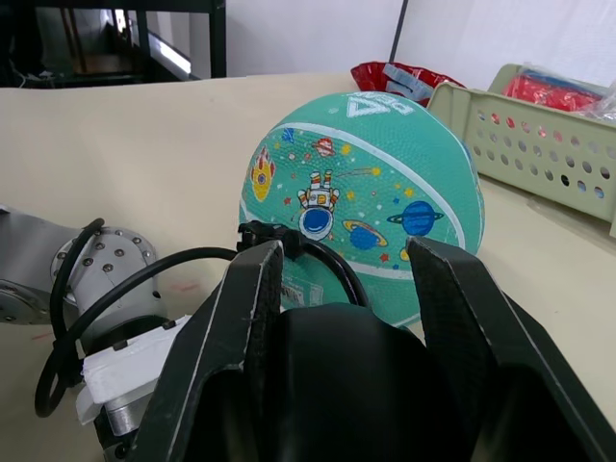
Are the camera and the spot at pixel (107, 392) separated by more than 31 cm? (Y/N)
N
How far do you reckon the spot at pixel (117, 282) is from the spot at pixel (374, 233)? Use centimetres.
14.7
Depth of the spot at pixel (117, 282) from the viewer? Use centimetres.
21.0
